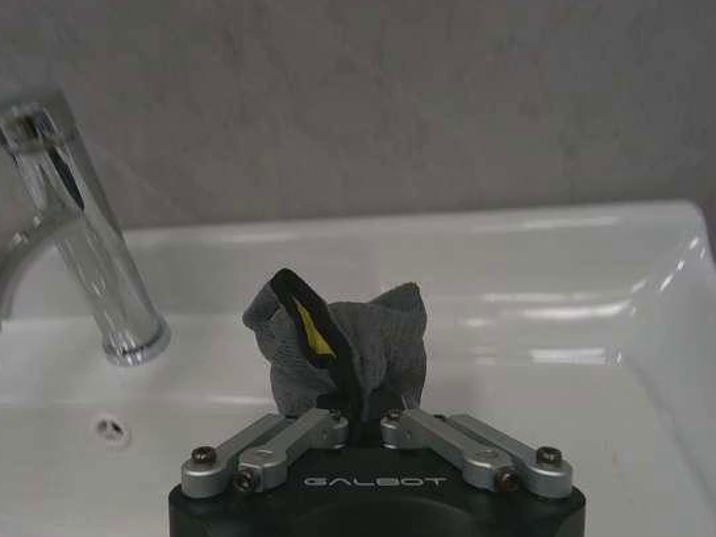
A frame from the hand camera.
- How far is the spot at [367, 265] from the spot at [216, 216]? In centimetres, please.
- around 12.9 cm
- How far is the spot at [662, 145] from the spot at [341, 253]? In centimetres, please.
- around 23.5 cm
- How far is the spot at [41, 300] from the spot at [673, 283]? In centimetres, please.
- around 49.7 cm
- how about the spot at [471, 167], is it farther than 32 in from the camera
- no
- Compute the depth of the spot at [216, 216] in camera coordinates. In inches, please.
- around 16.2 in
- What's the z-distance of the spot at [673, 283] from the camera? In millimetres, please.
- around 362 mm
